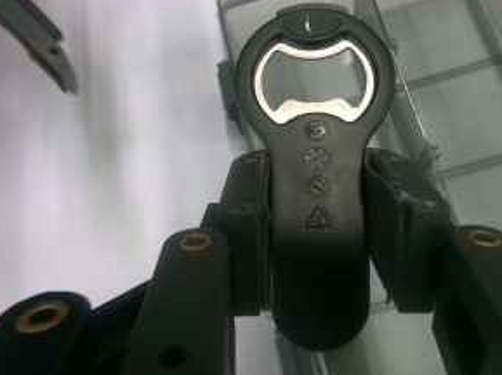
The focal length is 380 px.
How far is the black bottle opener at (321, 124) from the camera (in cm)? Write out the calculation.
Physical span ≈ 8.3 cm
Endpoints: (302, 5), (355, 336)
Span in the image = √((355 − 302)² + (336 − 5)²) = 335 px
Distance = focal length × physical span ÷ span in the image = 380 × 8.3 ÷ 335 = 9.4 cm
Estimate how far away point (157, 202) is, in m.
0.193
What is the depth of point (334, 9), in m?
0.098
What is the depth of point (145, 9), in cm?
23.1
